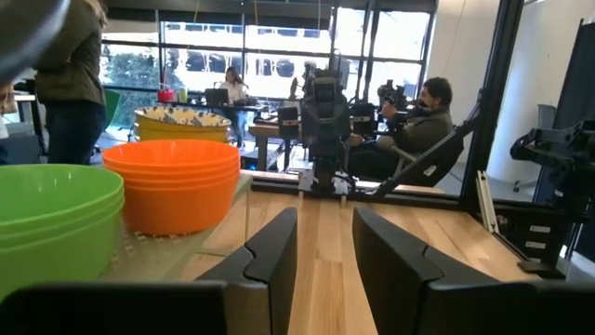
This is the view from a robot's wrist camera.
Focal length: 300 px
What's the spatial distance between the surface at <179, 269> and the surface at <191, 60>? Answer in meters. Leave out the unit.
4.62
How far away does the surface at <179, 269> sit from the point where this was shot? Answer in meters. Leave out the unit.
0.22
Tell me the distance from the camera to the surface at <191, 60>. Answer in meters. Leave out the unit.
4.29
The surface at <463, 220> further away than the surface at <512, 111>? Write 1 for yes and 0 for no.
0
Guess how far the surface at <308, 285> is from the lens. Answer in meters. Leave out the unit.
0.42
